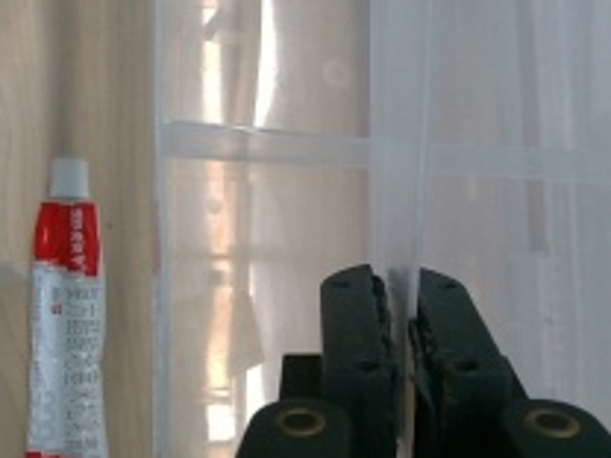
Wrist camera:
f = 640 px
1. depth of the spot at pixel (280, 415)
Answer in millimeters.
72 millimeters.
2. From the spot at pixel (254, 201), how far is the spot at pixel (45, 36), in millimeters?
113 millimeters.
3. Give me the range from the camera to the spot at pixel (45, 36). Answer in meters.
0.285 meters.
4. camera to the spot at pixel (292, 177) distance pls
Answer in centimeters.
29.9 centimeters.
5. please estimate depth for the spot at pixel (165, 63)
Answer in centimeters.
29.8 centimeters.
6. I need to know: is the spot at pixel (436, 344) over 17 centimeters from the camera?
Nope.
